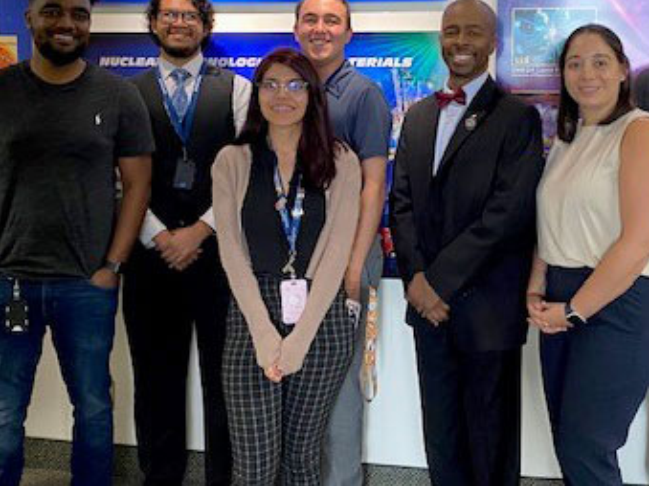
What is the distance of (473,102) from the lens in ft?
8.71

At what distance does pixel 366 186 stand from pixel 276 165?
0.35 m

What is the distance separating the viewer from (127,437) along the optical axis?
3686mm

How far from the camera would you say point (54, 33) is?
8.46 ft

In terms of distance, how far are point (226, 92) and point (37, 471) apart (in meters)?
1.88

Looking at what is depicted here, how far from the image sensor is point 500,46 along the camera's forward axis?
129 inches

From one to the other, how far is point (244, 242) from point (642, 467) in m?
1.93

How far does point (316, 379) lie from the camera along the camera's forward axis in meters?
2.50

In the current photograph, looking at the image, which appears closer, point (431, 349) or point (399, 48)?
point (431, 349)

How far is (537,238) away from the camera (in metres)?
2.56

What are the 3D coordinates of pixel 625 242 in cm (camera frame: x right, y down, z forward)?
(76, 0, 223)

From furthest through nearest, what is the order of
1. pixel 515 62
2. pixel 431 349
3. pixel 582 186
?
pixel 515 62
pixel 431 349
pixel 582 186

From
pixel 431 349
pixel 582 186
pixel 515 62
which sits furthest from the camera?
pixel 515 62

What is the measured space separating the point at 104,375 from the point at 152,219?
53 cm

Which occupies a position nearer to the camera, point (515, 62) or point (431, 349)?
point (431, 349)

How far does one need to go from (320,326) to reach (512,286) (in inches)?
23.6

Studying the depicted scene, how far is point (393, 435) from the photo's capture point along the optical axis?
353cm

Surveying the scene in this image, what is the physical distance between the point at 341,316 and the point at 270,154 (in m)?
0.51

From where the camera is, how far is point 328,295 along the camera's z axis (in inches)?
96.3

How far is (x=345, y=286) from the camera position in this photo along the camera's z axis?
2583mm

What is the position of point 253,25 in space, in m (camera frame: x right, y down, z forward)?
(-0.28, -0.87, 3.43)

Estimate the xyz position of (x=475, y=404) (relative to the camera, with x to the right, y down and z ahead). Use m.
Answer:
(0.46, 0.49, 2.69)

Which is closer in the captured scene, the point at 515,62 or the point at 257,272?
the point at 257,272
